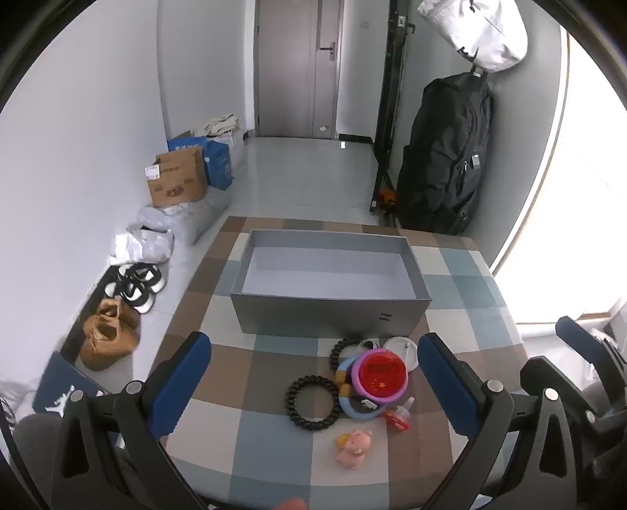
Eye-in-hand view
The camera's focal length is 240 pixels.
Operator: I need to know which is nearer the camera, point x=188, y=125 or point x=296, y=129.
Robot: Point x=188, y=125.
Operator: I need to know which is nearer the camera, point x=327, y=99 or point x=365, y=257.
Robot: Point x=365, y=257.
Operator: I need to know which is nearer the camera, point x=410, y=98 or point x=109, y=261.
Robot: Point x=109, y=261.
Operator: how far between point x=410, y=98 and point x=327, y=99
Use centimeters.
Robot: ~139.4 cm
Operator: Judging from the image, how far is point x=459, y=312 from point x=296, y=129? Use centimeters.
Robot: Around 250.2 cm.
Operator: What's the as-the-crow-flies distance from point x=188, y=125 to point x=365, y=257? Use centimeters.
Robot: Looks like 153.9 cm.
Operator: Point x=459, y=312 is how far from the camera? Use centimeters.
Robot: Depth: 26.4 cm.
